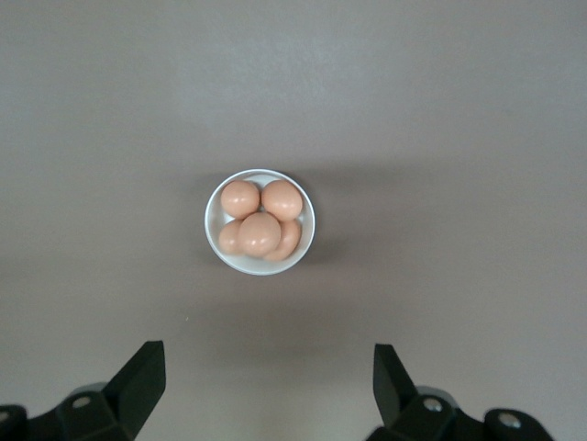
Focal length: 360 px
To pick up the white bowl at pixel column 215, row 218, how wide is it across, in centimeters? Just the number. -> 12.1
